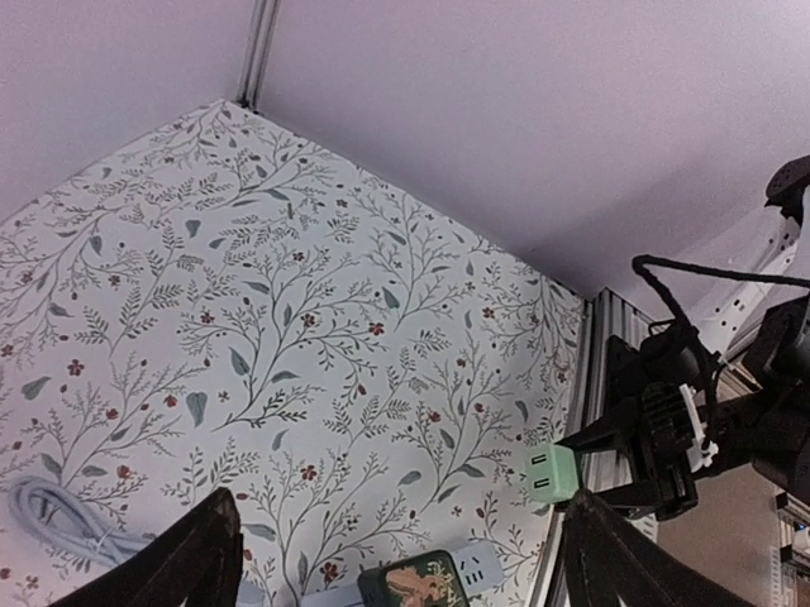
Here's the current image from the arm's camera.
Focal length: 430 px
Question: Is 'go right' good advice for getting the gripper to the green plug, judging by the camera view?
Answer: yes

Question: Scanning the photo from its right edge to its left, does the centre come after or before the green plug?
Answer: after

